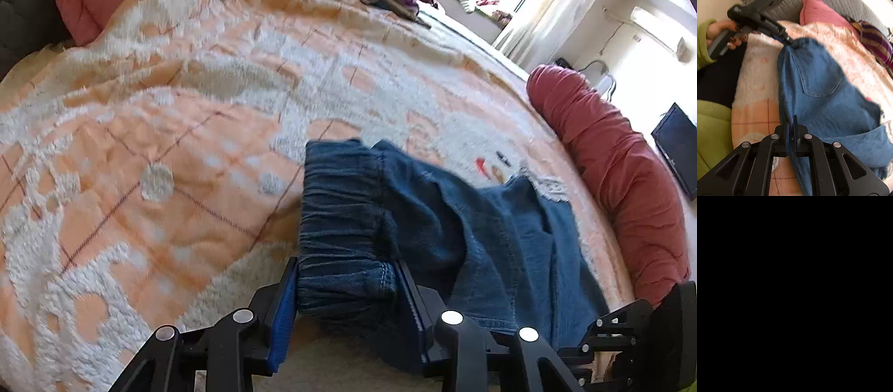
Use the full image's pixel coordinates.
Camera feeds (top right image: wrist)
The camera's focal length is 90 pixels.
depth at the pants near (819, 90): 17.8 cm
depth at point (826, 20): 40.9 cm
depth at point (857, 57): 38.2 cm
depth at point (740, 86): 18.1 cm
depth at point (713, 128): 10.9 cm
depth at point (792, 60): 18.9 cm
